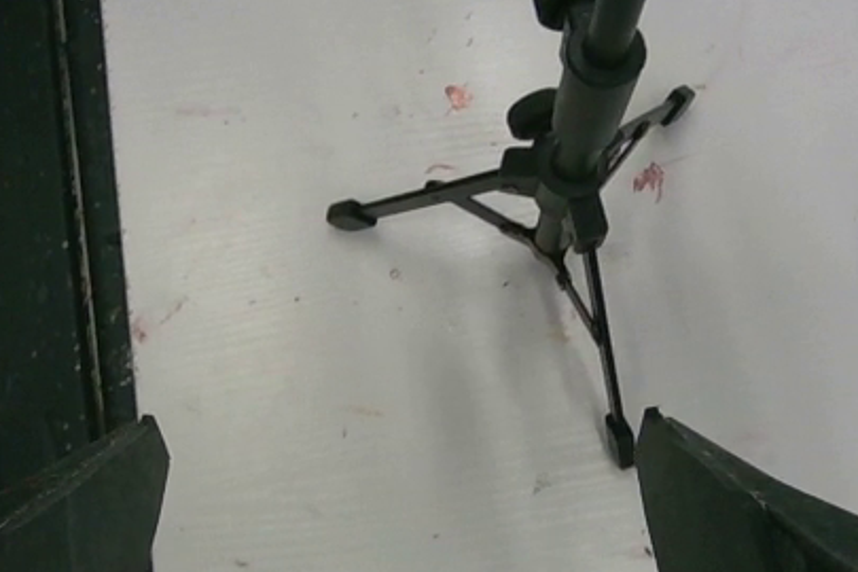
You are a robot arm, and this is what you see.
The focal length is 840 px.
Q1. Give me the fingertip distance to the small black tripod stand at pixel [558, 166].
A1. 0.129m

